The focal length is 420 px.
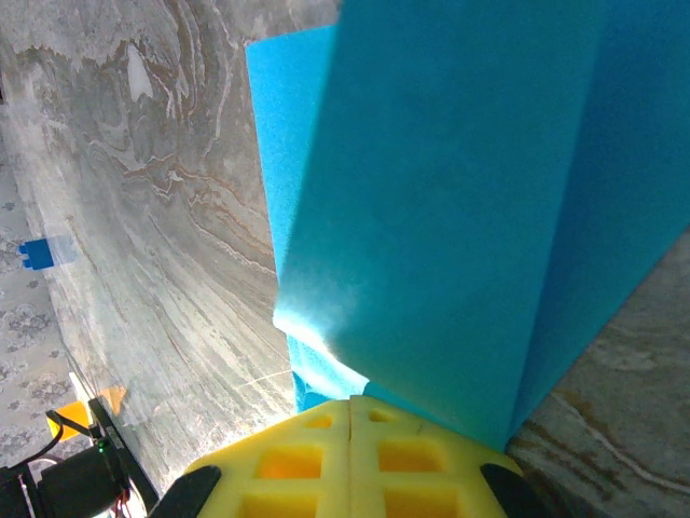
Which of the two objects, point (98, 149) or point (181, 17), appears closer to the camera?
point (181, 17)

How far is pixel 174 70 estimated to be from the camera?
121mm

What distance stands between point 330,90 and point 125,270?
192mm

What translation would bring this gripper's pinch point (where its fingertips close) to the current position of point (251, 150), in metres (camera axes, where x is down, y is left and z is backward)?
(-0.061, 0.024, -0.007)

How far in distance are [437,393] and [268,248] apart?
0.182ft

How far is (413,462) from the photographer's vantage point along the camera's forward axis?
7.2 cm

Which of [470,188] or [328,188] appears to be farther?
[328,188]

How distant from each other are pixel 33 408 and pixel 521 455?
0.790 meters

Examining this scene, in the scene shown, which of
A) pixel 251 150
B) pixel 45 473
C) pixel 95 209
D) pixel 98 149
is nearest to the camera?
pixel 251 150

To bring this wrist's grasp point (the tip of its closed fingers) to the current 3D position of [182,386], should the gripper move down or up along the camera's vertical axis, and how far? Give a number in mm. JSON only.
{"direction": "down", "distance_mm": 25}

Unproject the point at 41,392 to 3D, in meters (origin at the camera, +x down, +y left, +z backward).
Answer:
(0.204, 0.470, -0.641)

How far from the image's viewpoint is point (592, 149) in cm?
4.7

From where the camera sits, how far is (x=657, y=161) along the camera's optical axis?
1.69 inches

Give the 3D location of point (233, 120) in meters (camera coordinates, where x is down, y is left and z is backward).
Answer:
(-0.034, 0.028, -0.103)

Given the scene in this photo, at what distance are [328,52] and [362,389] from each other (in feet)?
0.214

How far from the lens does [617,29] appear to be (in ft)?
0.140

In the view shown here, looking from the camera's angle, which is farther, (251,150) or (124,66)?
(124,66)

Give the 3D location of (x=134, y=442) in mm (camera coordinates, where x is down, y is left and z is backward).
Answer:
(160, 185, -363)

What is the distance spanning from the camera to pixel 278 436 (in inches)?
2.88

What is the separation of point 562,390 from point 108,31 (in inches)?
7.12

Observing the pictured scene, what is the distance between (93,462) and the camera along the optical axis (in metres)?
0.400

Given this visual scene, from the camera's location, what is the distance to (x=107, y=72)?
0.541ft

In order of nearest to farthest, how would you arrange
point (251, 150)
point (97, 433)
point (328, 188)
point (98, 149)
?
point (328, 188) → point (251, 150) → point (98, 149) → point (97, 433)

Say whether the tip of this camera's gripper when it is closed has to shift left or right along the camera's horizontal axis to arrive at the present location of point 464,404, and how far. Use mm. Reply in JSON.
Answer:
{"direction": "right", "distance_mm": 18}

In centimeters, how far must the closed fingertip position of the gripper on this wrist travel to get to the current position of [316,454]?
2.4

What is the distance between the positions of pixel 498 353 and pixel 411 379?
0.063 feet

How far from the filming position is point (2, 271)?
22.84 inches
